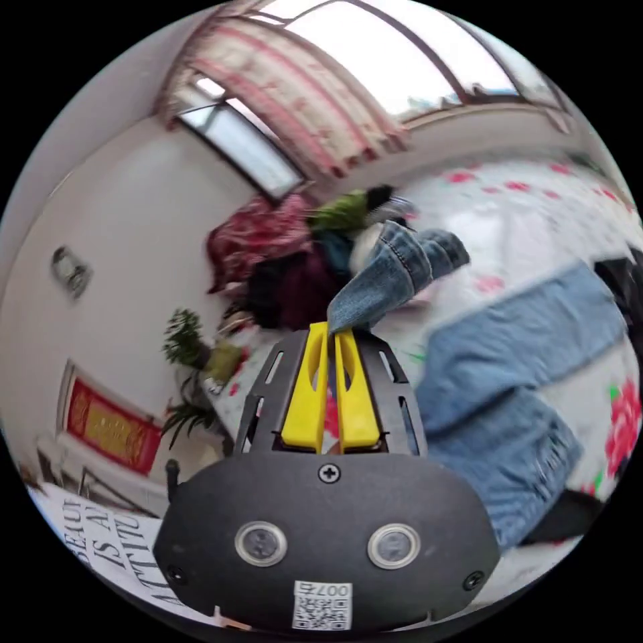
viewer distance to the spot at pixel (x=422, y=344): 22.1 inches.
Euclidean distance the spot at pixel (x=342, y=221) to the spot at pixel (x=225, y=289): 60.9 inches.
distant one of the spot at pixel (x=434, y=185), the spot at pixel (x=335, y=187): The spot at pixel (x=335, y=187).
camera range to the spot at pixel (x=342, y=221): 33.2 inches.
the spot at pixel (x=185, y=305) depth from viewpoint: 66.5 inches.
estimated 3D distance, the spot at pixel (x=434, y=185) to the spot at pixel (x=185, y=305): 104.1 inches.
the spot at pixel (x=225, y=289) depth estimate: 73.6 inches.
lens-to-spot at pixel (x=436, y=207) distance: 37.5 inches.
